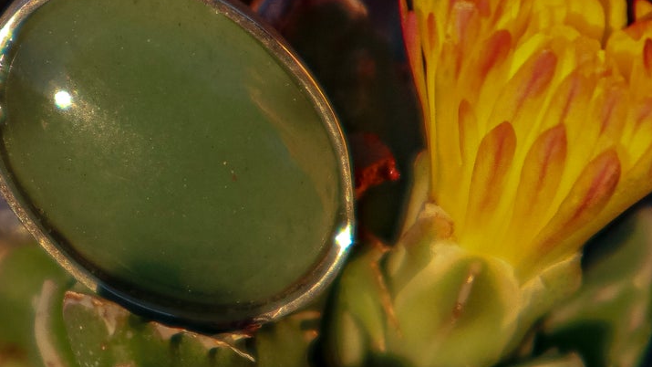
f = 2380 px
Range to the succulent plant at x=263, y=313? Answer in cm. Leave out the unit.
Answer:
15.3
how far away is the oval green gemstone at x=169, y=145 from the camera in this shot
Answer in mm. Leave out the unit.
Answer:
151
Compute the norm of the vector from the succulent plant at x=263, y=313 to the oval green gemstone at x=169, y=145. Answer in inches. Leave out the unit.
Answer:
0.5
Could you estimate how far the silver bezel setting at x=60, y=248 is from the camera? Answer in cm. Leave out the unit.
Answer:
15.3
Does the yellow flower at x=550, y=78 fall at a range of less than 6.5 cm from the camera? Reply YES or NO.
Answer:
NO.
